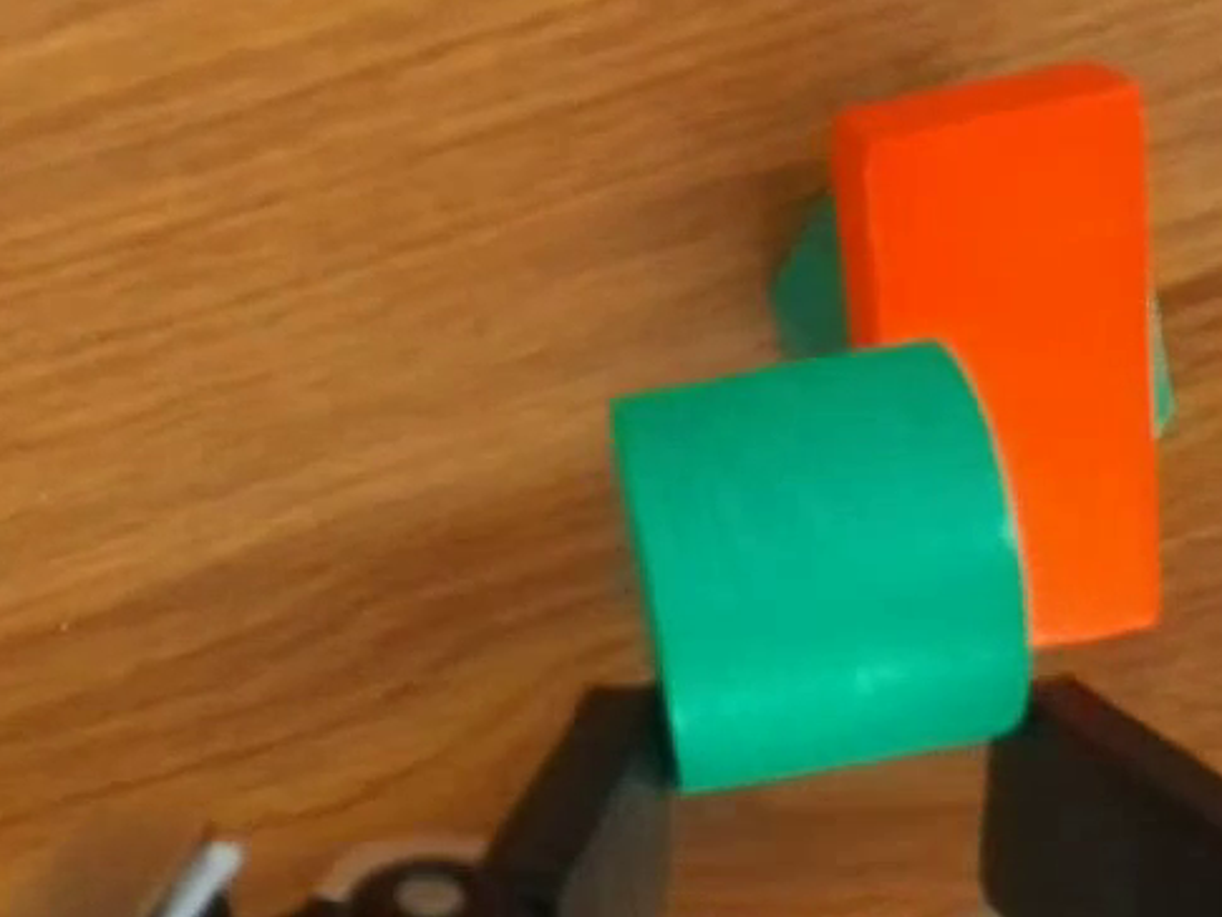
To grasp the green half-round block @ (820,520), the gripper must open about 1.2 inches.
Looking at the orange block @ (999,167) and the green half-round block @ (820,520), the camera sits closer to the green half-round block.
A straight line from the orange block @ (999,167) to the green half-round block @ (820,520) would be 2.0 inches long.
